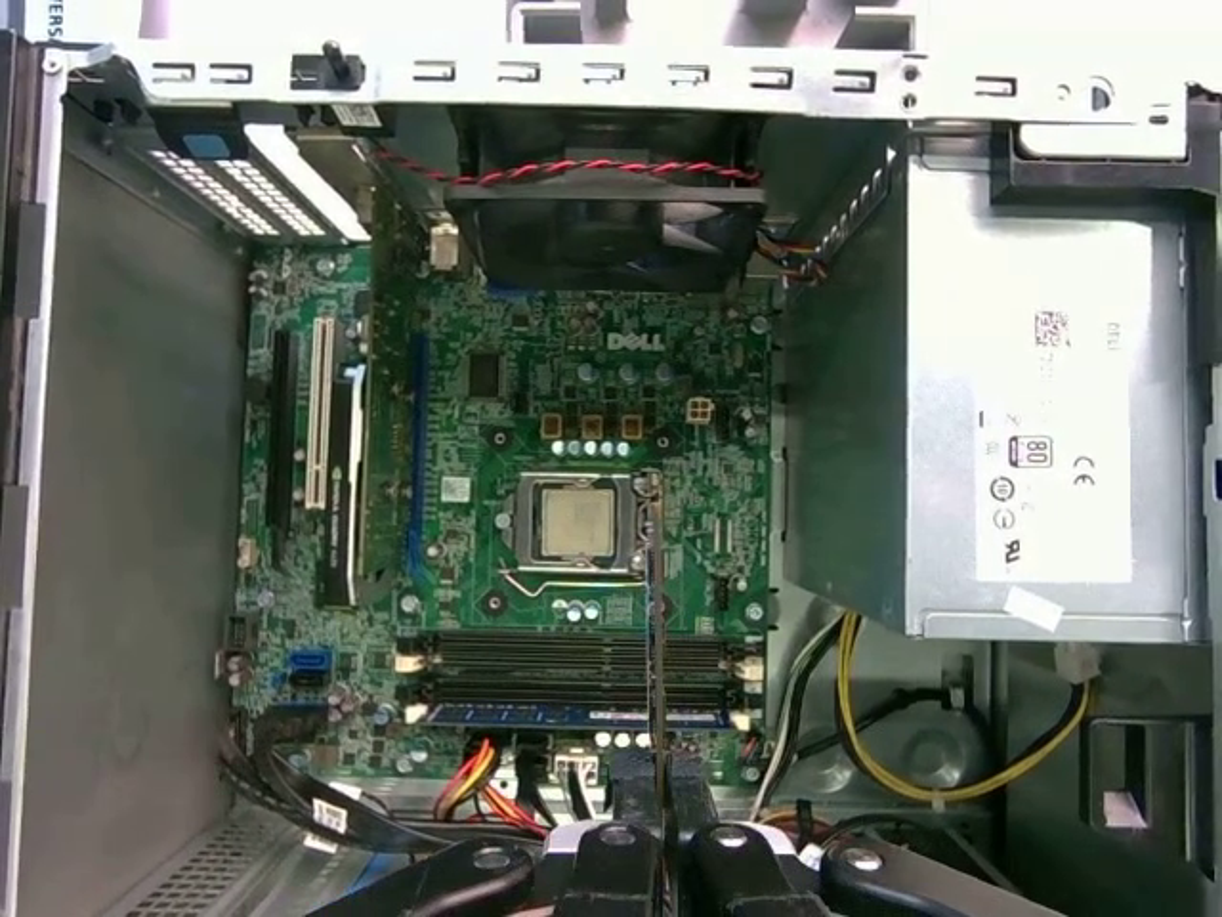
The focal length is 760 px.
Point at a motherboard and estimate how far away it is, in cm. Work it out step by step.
Position in the image: (464, 444)
Edges: (242, 484), (768, 511)
Apparent size = √((768 - 242)² + (511 - 484)²) = 527 px
True size ≈ 24.2 cm
Depth = focal length × true size / apparent size = 760 × 24.2 / 527 = 34.9 cm
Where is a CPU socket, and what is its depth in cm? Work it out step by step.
Position in the image: (575, 520)
Edges: (514, 522), (635, 525)
Apparent size = √((635 - 514)² + (525 - 522)²) = 121 px
True size ≈ 5.4 cm
Depth = focal length × true size / apparent size = 760 × 5.4 / 121 = 33.9 cm
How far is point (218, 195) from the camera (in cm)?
29.8
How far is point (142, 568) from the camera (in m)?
0.282
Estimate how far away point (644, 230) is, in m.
0.244
